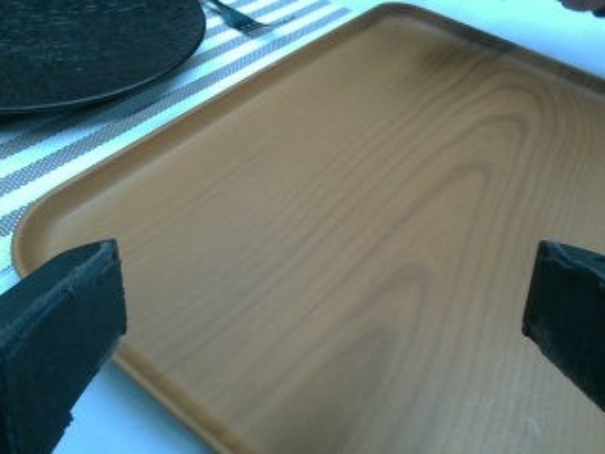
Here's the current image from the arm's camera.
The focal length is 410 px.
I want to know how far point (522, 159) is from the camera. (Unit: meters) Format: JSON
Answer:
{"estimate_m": 0.260}
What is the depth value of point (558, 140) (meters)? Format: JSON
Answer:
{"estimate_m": 0.280}
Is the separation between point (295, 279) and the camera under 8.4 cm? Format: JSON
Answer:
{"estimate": false}
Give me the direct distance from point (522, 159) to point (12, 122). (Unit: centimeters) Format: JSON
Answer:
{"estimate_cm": 29.6}
